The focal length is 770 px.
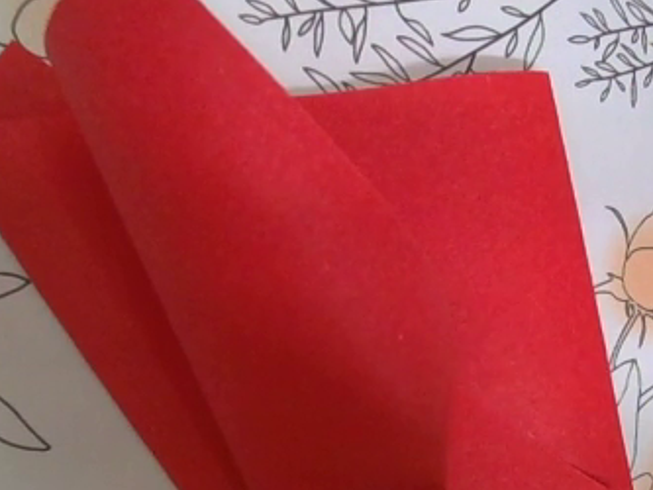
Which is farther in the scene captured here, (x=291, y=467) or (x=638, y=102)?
(x=638, y=102)

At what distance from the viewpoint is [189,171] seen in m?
0.086

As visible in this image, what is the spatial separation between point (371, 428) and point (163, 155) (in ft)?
0.128

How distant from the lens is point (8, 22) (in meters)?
0.090

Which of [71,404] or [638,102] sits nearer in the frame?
[71,404]

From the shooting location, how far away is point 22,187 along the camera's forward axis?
85 millimetres

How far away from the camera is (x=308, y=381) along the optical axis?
8.7 cm

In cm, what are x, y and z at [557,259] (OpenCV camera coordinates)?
(3.2, 0.2, 10.6)

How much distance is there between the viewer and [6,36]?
0.294 feet

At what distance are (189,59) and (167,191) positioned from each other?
0.049ft

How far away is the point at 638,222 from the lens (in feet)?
0.379

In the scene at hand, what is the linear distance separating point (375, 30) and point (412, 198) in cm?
2.4

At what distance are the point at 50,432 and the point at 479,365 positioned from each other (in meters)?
0.053

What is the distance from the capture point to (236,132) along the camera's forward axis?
8.8 cm

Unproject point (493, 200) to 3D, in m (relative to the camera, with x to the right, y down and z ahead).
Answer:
(0.022, -0.006, 0.103)

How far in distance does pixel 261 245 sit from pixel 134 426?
0.98 inches

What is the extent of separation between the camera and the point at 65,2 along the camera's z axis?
8.9cm

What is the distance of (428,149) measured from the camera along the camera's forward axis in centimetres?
10.1

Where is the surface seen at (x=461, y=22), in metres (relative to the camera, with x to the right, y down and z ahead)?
(0.019, -0.031, 0.110)
